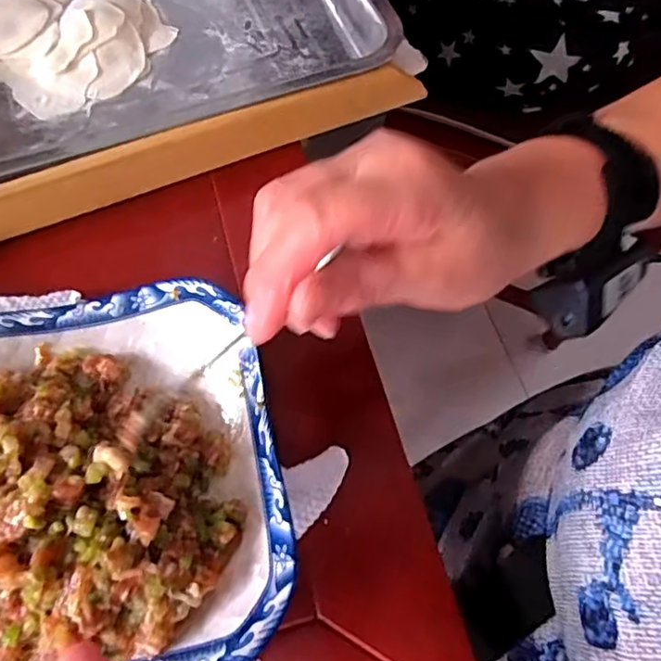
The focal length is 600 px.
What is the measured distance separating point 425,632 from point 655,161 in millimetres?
251

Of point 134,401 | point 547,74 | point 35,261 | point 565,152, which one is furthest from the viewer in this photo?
point 547,74

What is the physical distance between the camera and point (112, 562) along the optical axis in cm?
25.1

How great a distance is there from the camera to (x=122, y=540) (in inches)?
10.08

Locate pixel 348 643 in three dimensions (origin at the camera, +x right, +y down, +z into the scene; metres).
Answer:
(0.008, 0.146, 0.296)

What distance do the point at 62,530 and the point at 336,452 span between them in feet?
0.428

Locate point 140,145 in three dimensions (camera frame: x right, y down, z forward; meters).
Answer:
(-0.116, -0.114, 0.352)

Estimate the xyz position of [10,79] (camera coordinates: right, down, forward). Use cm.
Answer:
(-23.0, -18.1, 40.7)

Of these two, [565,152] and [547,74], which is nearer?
[565,152]

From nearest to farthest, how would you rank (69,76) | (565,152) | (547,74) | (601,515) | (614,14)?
1. (601,515)
2. (565,152)
3. (69,76)
4. (614,14)
5. (547,74)

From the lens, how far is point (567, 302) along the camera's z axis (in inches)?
11.78

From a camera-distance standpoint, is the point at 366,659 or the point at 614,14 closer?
the point at 366,659

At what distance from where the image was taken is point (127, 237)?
372mm

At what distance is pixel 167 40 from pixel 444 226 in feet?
1.075

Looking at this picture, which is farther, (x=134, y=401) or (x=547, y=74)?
(x=547, y=74)

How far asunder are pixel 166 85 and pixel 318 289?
293 millimetres

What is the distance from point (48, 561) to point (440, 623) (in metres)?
0.181

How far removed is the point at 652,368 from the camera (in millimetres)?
255

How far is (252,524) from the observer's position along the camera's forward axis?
0.290 m

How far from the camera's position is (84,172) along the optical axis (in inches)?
13.64

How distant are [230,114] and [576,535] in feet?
0.956

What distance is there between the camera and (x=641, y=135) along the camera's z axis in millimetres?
282

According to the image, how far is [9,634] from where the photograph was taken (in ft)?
0.836
